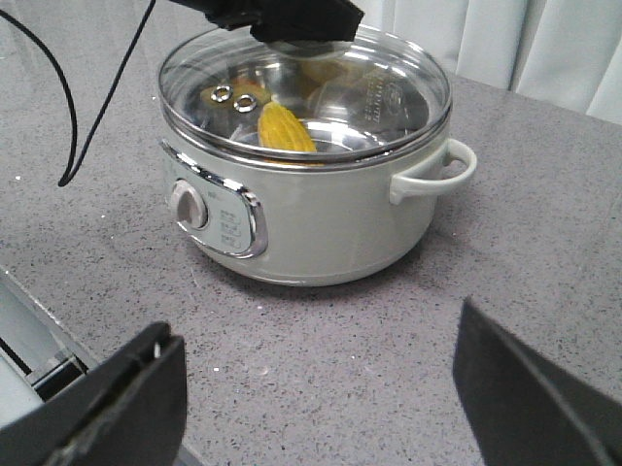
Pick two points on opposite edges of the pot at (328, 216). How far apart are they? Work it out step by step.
Actual span ≈ 23.1 cm
Opposite edges: (165, 160), (473, 153)
Apparent span = √((473 - 165)² + (160 - 153)²) = 308 px
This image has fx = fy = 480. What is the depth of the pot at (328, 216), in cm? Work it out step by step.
Depth = focal length · actual span / apparent span = 480 · 23.1 / 308 = 36.0 cm
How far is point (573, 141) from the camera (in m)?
0.605
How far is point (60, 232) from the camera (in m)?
0.464
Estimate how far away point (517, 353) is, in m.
0.090
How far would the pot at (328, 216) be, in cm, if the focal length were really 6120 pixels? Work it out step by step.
Depth = focal length · actual span / apparent span = 6120 · 23.1 / 308 = 459.0 cm
